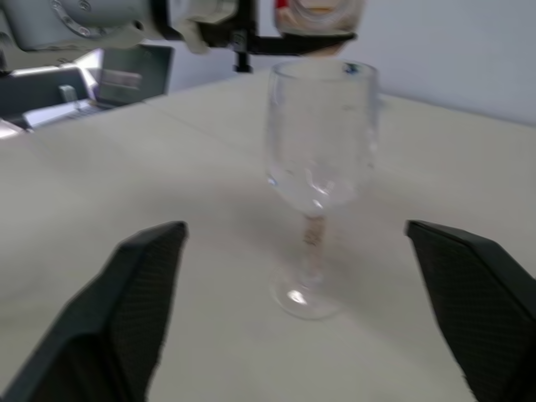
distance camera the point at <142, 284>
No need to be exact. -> around 69mm
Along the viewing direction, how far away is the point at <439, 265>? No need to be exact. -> around 86mm
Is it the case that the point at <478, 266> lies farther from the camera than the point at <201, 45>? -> no
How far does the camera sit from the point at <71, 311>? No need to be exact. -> around 60mm
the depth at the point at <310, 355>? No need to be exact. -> around 224mm
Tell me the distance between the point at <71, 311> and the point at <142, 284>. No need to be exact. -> around 14mm
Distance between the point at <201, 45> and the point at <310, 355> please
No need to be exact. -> around 229mm
